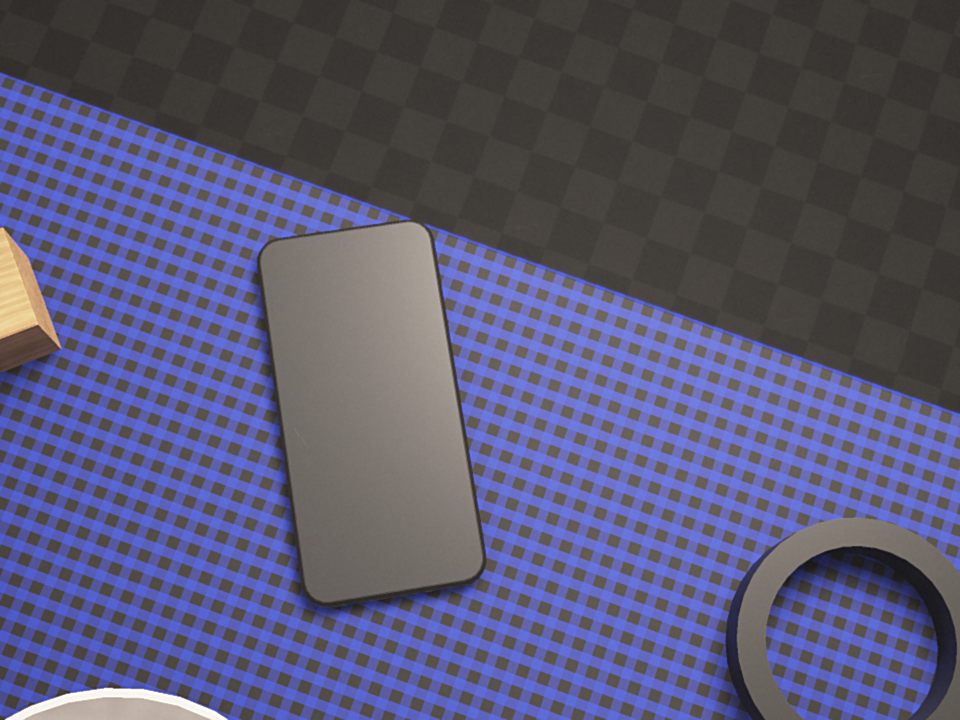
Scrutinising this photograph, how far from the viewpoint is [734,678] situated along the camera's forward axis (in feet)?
2.07

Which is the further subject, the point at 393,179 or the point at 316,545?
the point at 393,179

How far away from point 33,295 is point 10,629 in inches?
5.29

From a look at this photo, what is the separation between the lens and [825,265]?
64.60 inches

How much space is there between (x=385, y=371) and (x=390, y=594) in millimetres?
92

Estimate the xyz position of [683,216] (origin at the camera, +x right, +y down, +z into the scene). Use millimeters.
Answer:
(213, -150, 1647)

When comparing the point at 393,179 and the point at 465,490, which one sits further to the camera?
the point at 393,179

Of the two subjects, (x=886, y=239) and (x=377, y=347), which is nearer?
(x=377, y=347)

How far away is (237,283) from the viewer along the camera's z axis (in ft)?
2.19

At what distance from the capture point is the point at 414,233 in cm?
66.6

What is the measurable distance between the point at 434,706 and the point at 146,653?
11.7 cm

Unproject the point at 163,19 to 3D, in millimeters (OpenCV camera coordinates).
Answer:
(-337, -363, 1676)

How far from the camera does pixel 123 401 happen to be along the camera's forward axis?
25.72 inches

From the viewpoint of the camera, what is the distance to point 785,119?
1.68m

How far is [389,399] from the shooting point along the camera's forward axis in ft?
2.13

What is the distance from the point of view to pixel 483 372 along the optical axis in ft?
2.17

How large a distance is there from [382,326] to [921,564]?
9.39 inches
